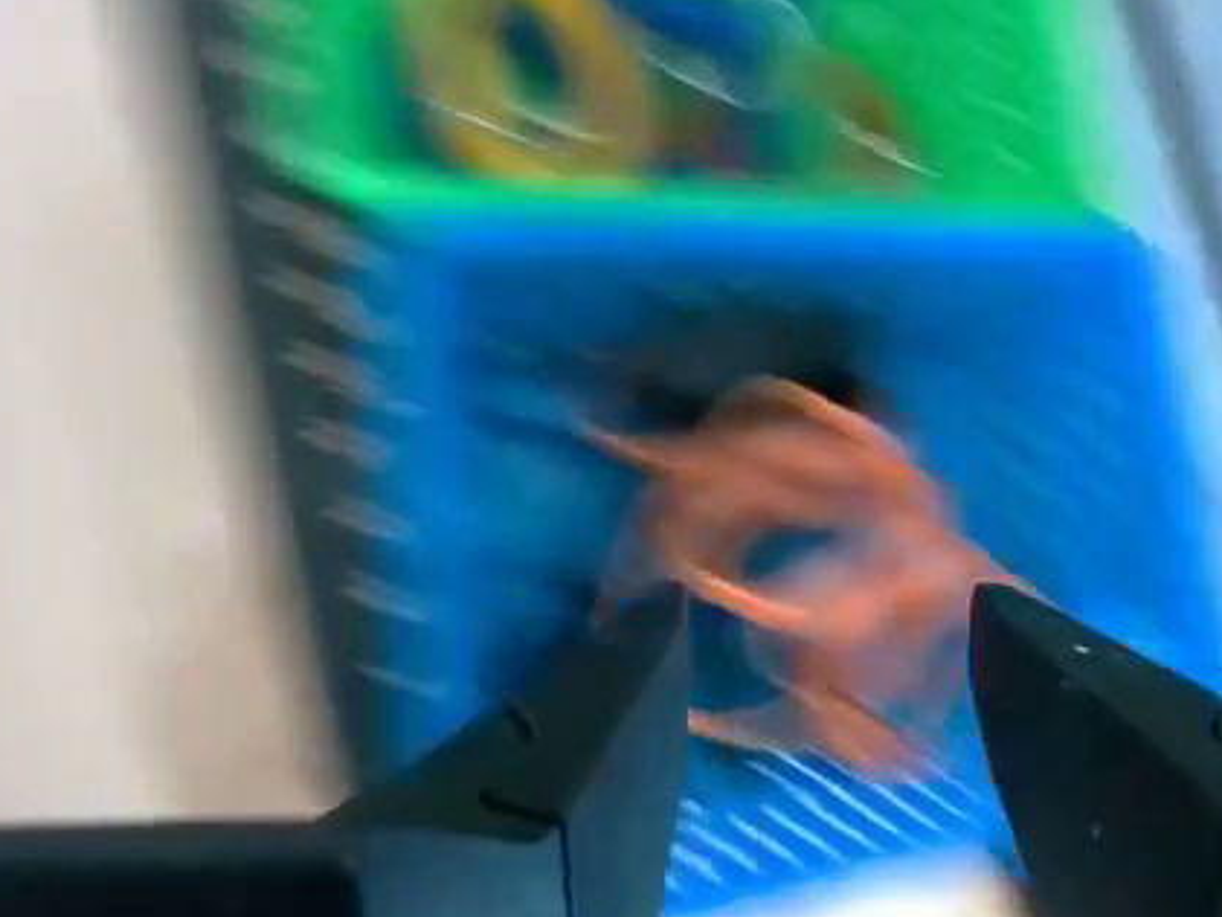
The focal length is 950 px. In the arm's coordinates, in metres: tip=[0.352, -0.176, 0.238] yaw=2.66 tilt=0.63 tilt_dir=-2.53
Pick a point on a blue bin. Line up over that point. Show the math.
Blue bin: pixel (1011, 352)
Spot straight below the gripper: (554, 645)
Offset right in the image ≈ 0.070 m
Offset up in the image ≈ 0.061 m
Image right, in the arm's axes = (cos(yaw), sin(yaw)) = (cos(2.66), sin(2.66)) = (-0.886, 0.463)
Image up, in the arm's axes = (-sin(yaw), cos(yaw)) = (-0.463, -0.886)
Move = offset right × image right + offset up × image up = 0.070 × (-0.886, 0.463) + 0.061 × (-0.463, -0.886) = (-0.090, -0.022) m
Goal = tip + move = (0.352, -0.176) + (-0.090, -0.022) = (0.262, -0.198) m
Length of the move = √((-0.090)² + (-0.022)²) = 0.093 m
Lined up before the move (within 0.02 m)? 0.093 ≥ 0.02, so no
